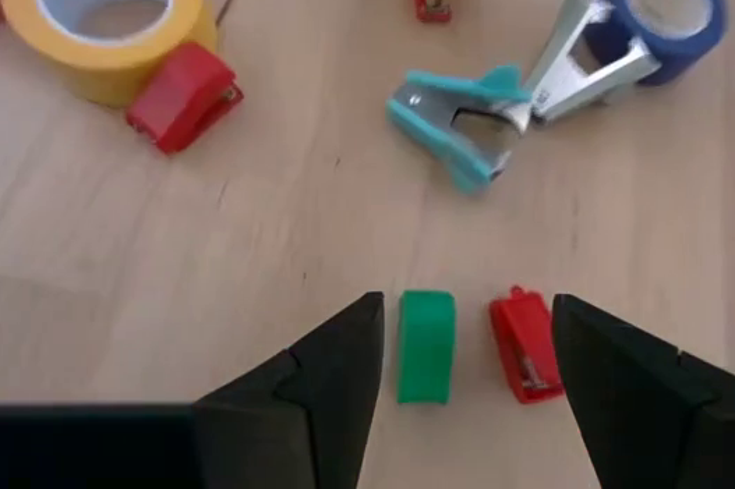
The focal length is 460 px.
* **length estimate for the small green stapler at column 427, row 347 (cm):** 3.7
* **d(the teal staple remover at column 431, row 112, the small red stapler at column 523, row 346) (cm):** 9.5
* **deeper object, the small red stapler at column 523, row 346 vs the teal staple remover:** teal staple remover
